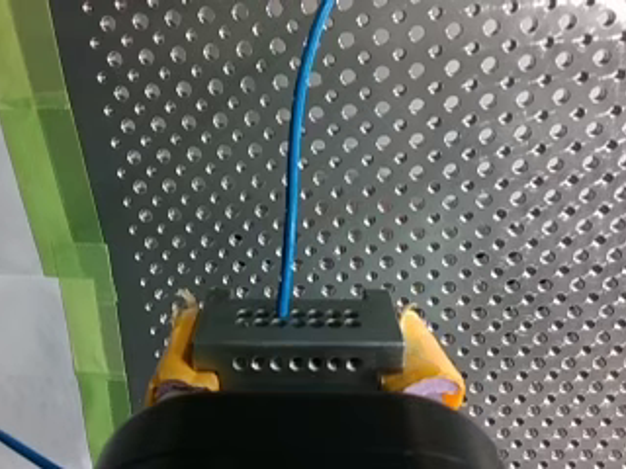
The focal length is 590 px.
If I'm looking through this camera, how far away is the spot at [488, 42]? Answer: ~0.338 m
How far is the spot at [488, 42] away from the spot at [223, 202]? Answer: ~0.184 m
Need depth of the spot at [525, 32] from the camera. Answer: ~0.335 m
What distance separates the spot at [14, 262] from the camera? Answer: ~0.415 m
